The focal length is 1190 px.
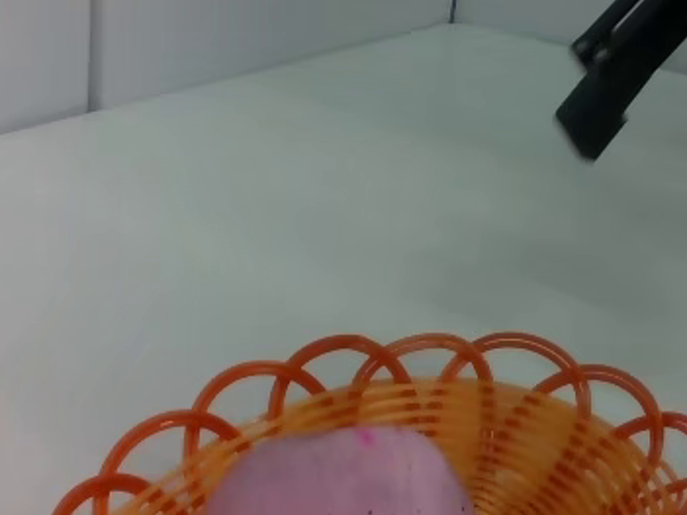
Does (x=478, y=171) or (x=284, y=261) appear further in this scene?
(x=478, y=171)

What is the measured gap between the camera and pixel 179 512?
267mm

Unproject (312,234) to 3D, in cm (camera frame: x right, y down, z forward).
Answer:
(-1.3, -1.0, 48.2)

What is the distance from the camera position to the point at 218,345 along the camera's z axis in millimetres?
388

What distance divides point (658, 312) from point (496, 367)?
0.302ft

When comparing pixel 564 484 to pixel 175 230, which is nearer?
pixel 564 484

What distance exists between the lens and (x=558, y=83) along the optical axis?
752 millimetres

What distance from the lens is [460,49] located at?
31.87 inches

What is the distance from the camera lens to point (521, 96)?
2.346 feet

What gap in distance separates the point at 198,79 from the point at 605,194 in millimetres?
222

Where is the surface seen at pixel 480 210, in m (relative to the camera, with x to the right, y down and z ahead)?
(0.061, -0.021, 0.529)

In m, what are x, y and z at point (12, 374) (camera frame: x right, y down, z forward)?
(-0.097, 0.035, 0.359)

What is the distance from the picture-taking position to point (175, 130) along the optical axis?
0.58m

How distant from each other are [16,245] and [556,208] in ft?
0.78

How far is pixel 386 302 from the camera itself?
16.94 inches

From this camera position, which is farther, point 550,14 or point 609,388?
point 550,14

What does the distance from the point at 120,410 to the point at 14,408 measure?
0.03m

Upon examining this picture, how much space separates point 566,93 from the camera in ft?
2.41

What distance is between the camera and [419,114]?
0.66m

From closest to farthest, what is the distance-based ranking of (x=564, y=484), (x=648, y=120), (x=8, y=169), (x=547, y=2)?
(x=564, y=484) < (x=8, y=169) < (x=648, y=120) < (x=547, y=2)

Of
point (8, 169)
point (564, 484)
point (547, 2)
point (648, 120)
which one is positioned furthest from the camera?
point (547, 2)

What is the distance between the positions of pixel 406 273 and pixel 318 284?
38 mm

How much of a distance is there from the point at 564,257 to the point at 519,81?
0.28 metres
